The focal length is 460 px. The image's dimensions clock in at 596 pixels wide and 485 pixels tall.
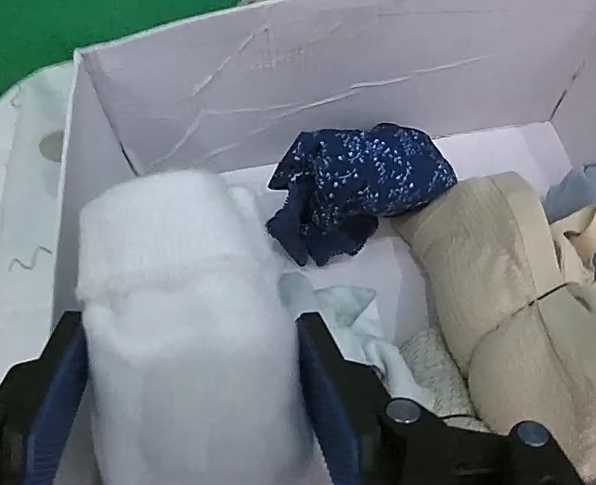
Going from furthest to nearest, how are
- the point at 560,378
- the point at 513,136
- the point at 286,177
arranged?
the point at 513,136, the point at 286,177, the point at 560,378

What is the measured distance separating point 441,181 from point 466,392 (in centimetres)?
9.9

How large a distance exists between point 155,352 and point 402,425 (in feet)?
0.176

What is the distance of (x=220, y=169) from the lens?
0.266 meters

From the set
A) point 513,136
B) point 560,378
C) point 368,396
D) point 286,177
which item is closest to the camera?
point 368,396

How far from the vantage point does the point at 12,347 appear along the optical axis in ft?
0.717

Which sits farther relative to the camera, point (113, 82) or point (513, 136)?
point (513, 136)

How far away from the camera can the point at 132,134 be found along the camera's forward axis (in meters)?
0.226

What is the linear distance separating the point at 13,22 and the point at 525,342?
40.4 centimetres

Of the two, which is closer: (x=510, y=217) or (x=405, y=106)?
(x=510, y=217)

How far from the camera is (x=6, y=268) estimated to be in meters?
0.236

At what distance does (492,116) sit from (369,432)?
0.822 feet

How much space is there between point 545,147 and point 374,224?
0.480ft

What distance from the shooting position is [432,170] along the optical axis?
0.708 feet

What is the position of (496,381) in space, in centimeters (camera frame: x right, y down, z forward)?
(7.6, 5.2, 15.7)

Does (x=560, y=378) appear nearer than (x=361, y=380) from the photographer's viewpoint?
No

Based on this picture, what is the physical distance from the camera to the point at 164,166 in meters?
0.254

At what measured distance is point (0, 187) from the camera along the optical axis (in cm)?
29.9

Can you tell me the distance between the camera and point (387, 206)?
21.8 cm

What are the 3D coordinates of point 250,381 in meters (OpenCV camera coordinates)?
(-0.009, 0.031, 0.099)

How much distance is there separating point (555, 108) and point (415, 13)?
0.484ft

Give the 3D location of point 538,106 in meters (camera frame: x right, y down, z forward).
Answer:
(0.167, -0.083, 0.271)

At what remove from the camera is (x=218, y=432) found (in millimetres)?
99
